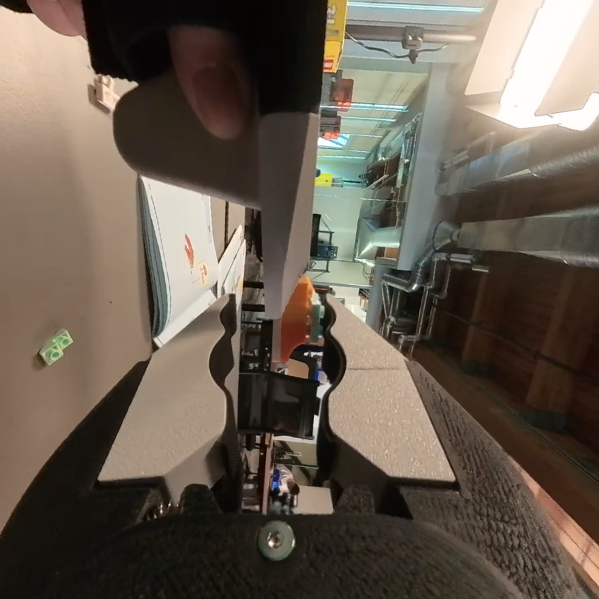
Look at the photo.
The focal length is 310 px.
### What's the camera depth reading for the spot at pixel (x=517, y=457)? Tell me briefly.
2.79m or so.

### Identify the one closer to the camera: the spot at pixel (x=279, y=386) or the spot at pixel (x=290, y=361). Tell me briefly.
It's the spot at pixel (x=279, y=386).

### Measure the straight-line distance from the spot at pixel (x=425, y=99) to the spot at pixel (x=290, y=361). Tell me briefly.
My estimate is 4.50m.

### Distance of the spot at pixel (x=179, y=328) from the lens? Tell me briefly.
Somewhere near 0.29m.

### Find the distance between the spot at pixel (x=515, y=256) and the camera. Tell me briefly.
I'd estimate 3.95m.

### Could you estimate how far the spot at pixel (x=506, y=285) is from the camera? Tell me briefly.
Roughly 4.08m from the viewpoint.

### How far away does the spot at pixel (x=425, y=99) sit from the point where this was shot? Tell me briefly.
Roughly 4.96m from the viewpoint.

